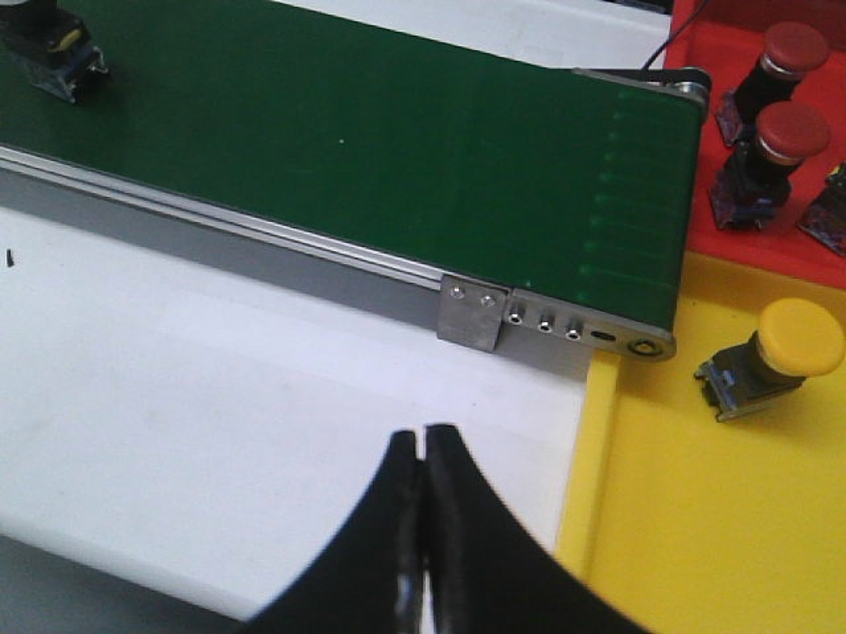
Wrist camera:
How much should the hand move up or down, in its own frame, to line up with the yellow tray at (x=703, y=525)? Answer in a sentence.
In the gripper's frame, the vertical correction needed to align with the yellow tray at (x=703, y=525) is 14.8 cm down.
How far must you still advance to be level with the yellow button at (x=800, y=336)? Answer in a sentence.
Depth-wise, along the approach, the yellow button at (x=800, y=336) lies in front of the fingers by 17.2 cm.
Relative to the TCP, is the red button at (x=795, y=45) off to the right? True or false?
true
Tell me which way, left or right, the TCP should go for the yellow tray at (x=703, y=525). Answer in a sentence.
Compared with the jaws, the yellow tray at (x=703, y=525) is off to the right.
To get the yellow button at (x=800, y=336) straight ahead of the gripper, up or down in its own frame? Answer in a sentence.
To aim directly at the yellow button at (x=800, y=336), the end effector must shift, in its own frame, down.
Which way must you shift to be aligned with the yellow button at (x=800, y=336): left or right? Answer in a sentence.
Aligning the TCP with the yellow button at (x=800, y=336) requires a shift to the right.
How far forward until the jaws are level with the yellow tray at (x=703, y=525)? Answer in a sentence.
The axial distance from the jaws to the yellow tray at (x=703, y=525) is 17.0 cm.
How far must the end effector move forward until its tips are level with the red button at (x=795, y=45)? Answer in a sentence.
Measured along the approach axis, the fingertips are short of the red button at (x=795, y=45) by 31.4 cm.
